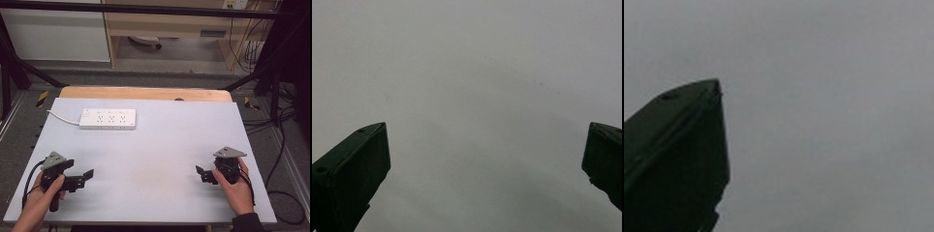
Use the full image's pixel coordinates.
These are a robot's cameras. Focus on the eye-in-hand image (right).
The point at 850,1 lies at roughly 19.9 cm from the camera.
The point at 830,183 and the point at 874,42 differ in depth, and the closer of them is the point at 830,183.
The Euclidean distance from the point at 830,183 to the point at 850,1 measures 8.4 cm.
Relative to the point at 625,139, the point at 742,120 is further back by 9.0 cm.
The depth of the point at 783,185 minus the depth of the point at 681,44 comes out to -2.8 cm.
